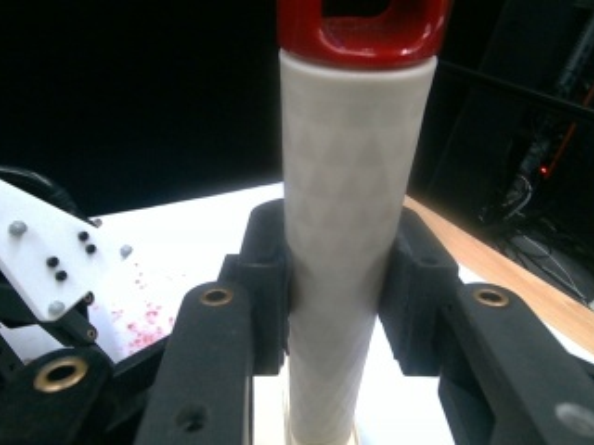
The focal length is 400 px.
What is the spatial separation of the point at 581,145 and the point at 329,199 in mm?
1929

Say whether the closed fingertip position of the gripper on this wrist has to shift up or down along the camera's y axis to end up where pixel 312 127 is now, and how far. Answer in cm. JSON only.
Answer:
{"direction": "up", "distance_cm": 2.2}

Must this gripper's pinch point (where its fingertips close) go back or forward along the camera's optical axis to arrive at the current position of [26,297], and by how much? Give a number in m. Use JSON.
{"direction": "forward", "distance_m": 0.044}

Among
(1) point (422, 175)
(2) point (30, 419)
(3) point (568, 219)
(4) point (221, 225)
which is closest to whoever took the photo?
(2) point (30, 419)

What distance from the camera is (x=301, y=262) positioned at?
8.5cm

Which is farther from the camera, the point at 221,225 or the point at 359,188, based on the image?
the point at 221,225

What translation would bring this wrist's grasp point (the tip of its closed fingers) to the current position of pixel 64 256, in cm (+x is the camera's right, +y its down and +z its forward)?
(-10.8, 0.8, 5.9)

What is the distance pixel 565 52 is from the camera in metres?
1.589

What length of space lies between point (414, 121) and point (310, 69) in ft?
0.067

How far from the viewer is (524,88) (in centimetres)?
103.9

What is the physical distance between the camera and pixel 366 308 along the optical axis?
9.2 centimetres

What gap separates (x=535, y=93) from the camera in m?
1.017

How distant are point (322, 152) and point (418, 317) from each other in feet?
0.123

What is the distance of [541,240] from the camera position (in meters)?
1.797

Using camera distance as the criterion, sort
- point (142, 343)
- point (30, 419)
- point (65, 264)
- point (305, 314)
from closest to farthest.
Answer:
point (30, 419) < point (305, 314) < point (65, 264) < point (142, 343)

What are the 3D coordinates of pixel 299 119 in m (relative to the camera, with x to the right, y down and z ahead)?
(0.000, -0.017, 0.068)

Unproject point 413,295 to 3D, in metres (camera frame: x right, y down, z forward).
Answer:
(0.022, 0.014, 0.077)

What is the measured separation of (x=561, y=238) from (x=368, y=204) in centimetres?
200.5

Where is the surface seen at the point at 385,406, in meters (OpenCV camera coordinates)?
(0.062, 0.131, 0.284)

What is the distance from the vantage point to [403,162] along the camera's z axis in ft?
0.239

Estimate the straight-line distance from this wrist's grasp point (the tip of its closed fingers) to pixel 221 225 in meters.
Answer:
0.349

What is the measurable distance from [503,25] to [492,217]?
815 millimetres

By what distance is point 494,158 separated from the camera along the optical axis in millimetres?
1409

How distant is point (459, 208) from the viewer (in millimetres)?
1505

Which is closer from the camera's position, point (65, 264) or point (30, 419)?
point (30, 419)

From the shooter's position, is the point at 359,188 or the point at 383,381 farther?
the point at 383,381

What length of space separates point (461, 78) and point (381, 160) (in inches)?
49.80
